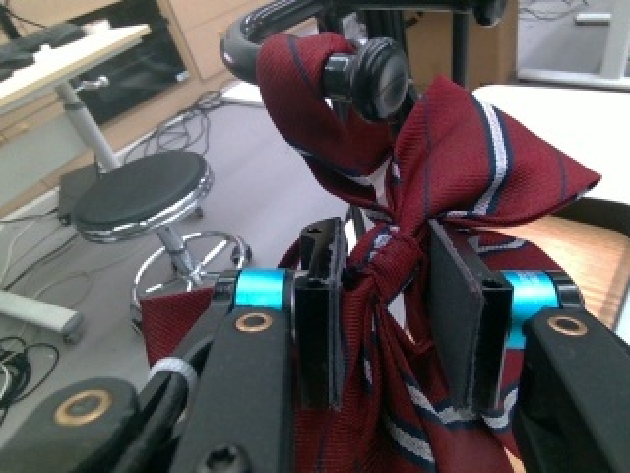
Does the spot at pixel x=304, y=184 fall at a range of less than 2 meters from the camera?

Yes

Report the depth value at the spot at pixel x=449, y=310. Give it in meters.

0.08

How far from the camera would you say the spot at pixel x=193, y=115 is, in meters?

2.45

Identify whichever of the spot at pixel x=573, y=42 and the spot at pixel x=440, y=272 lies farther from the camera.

spot at pixel x=573, y=42

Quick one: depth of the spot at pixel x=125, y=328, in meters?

1.27

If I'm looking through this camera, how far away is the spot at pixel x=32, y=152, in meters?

1.47

